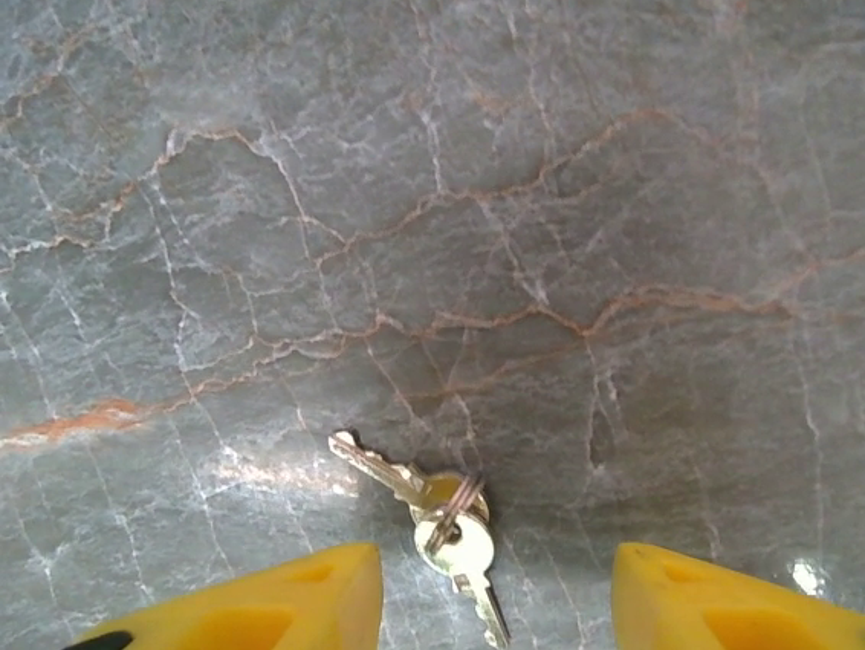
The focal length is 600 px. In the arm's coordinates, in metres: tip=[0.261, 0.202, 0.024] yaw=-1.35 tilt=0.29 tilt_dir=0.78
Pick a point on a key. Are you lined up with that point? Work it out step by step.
Key: at (408, 487)
Where the gripper would land: (506, 535)
Error right in the image ≈ -0.016 m
Error up in the image ≈ 0.009 m
Image right, in the arm's axes = (cos(yaw), sin(yaw)) = (cos(-1.35), sin(-1.35)) = (0.219, -0.976)
Image up, in the arm's axes = (-sin(yaw), cos(yaw)) = (0.976, 0.219)
Move = error right × image right + error up × image up = -0.016 × (0.219, -0.976) + 0.009 × (0.976, 0.219) = (0.005, 0.018) m
Goal = tip + move = (0.261, 0.202) + (0.005, 0.018) = (0.266, 0.220) m
Length of the move = √(0.005² + 0.018²) = 0.019 m
Lined up (within 0.02 m)? 0.019 < 0.02, so yes
